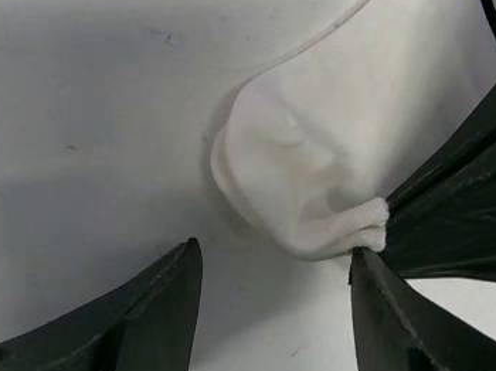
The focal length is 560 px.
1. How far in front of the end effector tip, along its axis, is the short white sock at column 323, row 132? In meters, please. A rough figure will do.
0.04 meters
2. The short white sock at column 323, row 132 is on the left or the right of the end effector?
right
